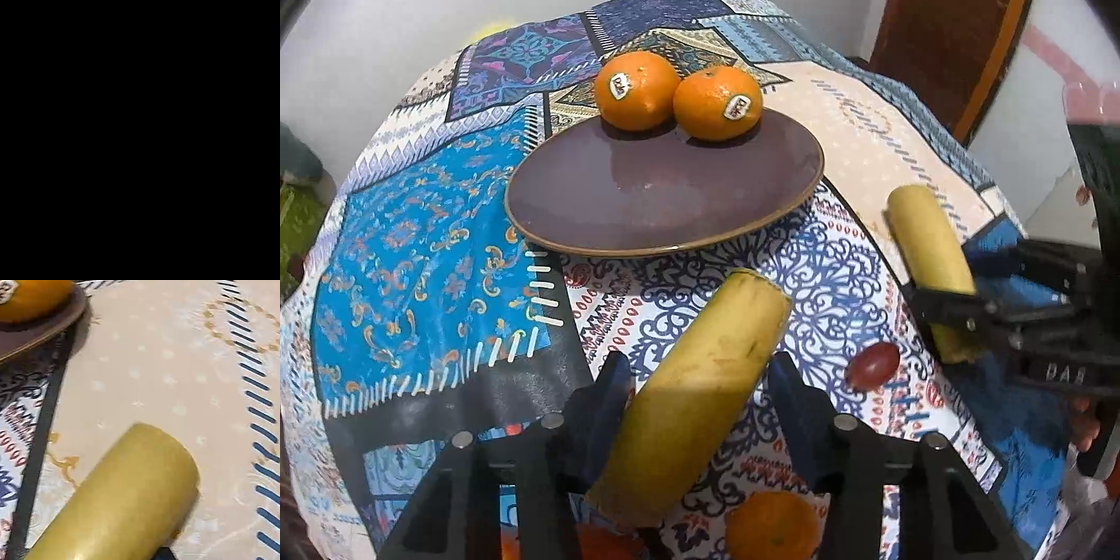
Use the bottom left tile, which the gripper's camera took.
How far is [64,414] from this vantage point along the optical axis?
6.06 inches

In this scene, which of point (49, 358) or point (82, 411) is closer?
point (82, 411)

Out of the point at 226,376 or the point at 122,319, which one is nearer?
the point at 226,376

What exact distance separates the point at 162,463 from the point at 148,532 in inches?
0.95

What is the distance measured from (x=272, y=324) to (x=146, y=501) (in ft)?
0.514

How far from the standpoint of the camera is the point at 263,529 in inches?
4.81

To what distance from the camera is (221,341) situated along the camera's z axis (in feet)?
0.611

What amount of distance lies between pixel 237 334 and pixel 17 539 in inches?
6.46

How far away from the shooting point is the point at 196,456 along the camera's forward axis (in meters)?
0.142

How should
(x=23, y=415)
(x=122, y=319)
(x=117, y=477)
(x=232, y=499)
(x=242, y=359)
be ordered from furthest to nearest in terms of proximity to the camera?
(x=122, y=319), (x=242, y=359), (x=23, y=415), (x=232, y=499), (x=117, y=477)

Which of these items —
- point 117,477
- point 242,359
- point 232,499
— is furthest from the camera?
point 242,359

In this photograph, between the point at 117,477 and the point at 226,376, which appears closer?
the point at 117,477

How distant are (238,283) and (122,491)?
7.73 inches

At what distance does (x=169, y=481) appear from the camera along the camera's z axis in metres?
0.109

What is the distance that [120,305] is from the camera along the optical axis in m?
0.214

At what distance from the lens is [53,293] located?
19.1cm

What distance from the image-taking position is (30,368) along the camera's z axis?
0.173 m

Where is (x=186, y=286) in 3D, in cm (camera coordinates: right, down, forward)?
(3.7, -9.7, 22.7)

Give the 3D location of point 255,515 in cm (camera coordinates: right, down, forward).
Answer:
(4.9, 3.6, 12.6)

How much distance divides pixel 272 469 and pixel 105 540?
0.275 ft

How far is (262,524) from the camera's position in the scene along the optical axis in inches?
4.86

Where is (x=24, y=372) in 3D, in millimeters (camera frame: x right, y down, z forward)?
(-61, -27, 171)

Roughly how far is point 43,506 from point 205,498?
6.6 cm
